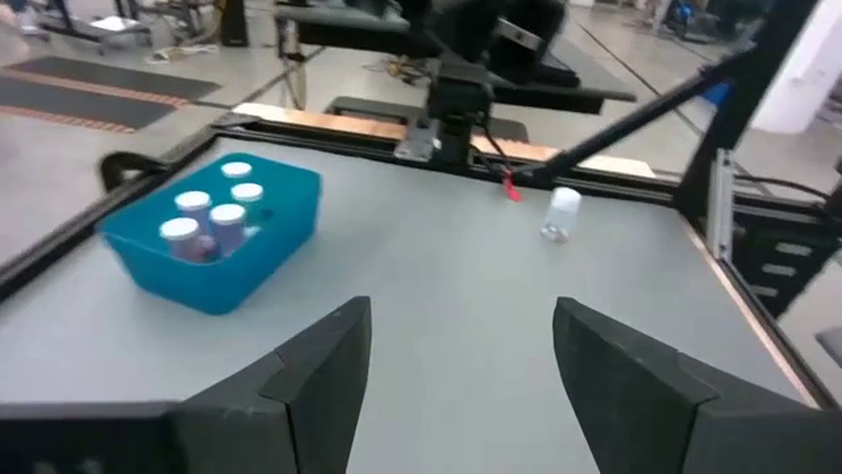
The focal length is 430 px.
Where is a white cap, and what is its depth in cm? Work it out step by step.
Position in the image: (179, 229)
Opposite edges: (159, 229), (198, 229)
Apparent span = 198 - 159 = 39 px
Actual span ~ 3.4 cm
Depth = focal length * actual span / apparent span = 430 * 3.4 / 39 = 37.5 cm
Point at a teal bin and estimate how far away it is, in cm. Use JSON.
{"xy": [212, 285], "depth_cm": 37.0}
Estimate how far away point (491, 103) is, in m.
0.58
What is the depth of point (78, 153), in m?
2.21
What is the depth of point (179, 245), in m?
0.39
